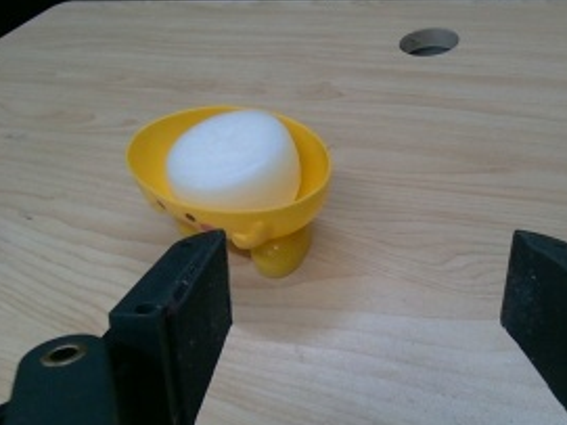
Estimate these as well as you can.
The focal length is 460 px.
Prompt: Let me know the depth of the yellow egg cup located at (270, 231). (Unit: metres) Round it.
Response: 0.21 m.

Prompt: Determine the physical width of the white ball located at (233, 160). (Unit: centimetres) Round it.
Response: Around 6 cm, I'd say.

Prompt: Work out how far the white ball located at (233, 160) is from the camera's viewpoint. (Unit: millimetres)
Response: Around 216 mm.

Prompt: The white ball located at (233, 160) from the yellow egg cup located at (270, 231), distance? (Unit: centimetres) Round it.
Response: It comes to 4 cm.

